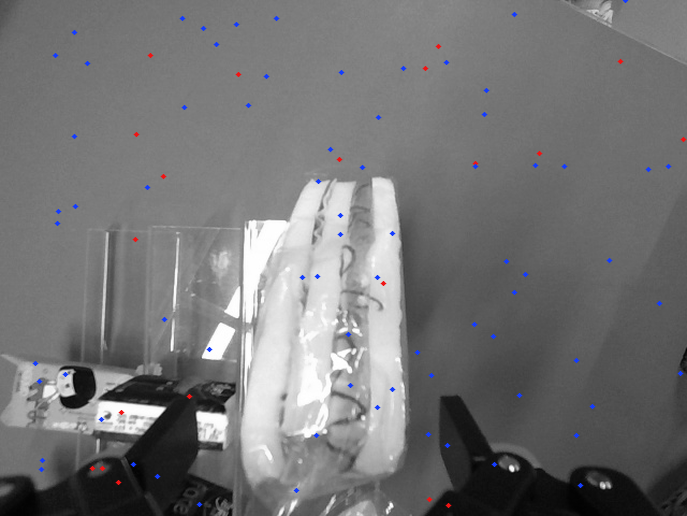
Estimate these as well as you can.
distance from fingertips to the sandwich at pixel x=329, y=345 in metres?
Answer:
around 0.027 m
